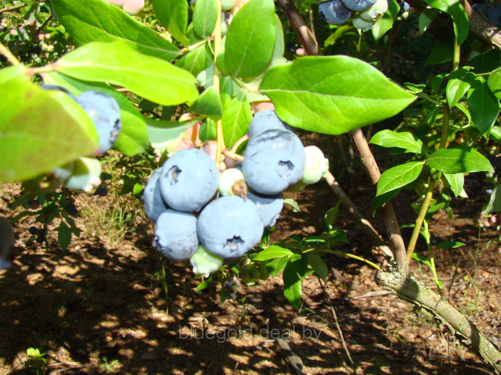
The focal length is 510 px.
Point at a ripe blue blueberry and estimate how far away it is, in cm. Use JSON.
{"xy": [229, 226], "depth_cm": 13.3}
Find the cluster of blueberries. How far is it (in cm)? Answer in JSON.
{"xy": [227, 195], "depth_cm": 14.0}
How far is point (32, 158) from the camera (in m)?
0.094
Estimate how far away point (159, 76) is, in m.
0.135
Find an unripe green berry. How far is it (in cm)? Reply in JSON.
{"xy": [314, 165], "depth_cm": 15.0}
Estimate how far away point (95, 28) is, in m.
0.159
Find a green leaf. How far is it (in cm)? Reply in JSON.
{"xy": [332, 93], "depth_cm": 13.8}
